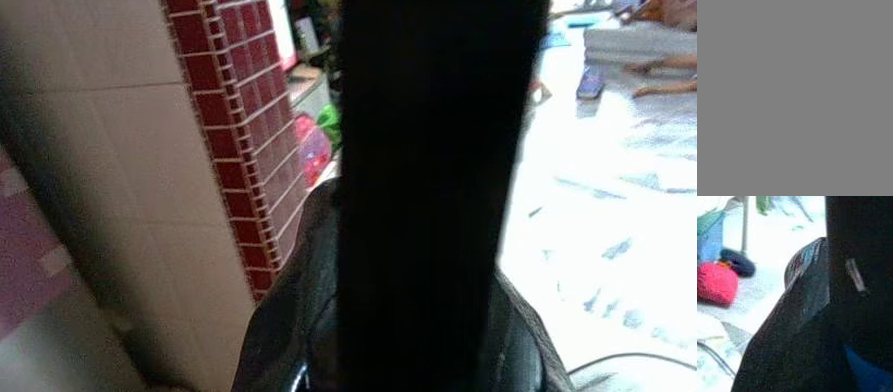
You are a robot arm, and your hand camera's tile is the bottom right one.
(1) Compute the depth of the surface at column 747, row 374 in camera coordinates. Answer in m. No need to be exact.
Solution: 0.06 m
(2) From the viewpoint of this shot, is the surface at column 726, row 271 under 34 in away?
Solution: no
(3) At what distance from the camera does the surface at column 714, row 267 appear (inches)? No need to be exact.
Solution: 55 in
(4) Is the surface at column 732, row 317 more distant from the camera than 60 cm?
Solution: yes
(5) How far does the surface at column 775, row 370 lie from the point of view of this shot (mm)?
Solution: 60 mm
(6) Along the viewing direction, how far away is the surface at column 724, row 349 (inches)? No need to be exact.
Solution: 48 in
